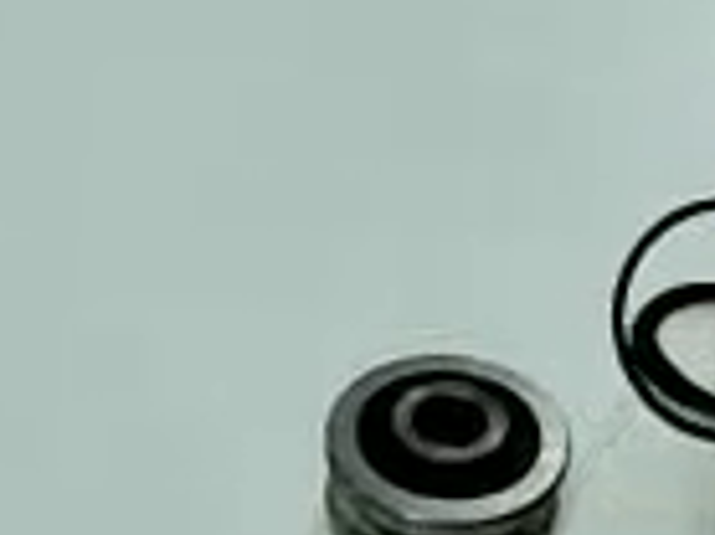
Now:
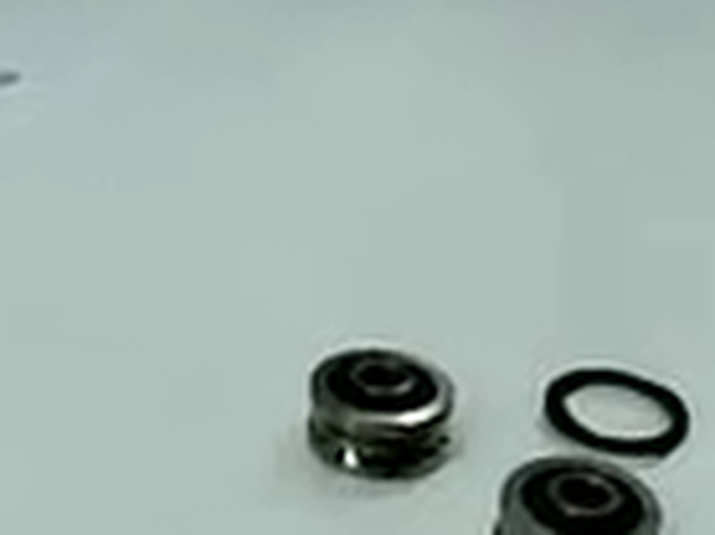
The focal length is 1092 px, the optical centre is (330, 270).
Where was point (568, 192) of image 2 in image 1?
[472, 10]
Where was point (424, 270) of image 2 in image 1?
[355, 170]
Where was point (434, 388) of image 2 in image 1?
[526, 416]
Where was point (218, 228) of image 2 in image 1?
[41, 170]
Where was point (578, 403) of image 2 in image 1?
[673, 350]
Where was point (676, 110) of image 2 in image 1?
out of view
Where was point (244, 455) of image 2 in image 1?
out of view
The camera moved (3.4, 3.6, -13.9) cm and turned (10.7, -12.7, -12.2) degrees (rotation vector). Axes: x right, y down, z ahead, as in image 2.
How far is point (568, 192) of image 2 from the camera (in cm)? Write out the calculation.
Same point in image 1: (472, 10)
Lens distortion: small
Corrected for the turn = (472, 10) rotated by (-10.7, 12.7, 12.2) degrees = (755, 272)
Shift in x = 755 - 568 = 187 px
Pixels from centre = 755 - 330 = 425 px
Depth = (focal length × move right - pixels from centre × move ahead) / shift = (1092 × 3.4 - 425 × (-13.9)) / 187 = (3712.8 - (-5907.5)) / 187 = 9620.3 / 187 = 51.4 cm
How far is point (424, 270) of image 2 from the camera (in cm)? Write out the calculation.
Same point in image 1: (355, 170)
Lens distortion: small
Corrected for the turn = (355, 170) rotated by (-10.7, 12.7, 12.2) degrees = (601, 408)
Shift in x = 601 - 424 = 177 px
Pixels from centre = 601 - 330 = 271 px
Depth = (focal length × move right - pixels from centre × move ahead) / shift = (1092 × 3.4 - 271 × (-13.9)) / 177 = (3712.8 - (-3766.9)) / 177 = 7479.7 / 177 = 42.3 cm
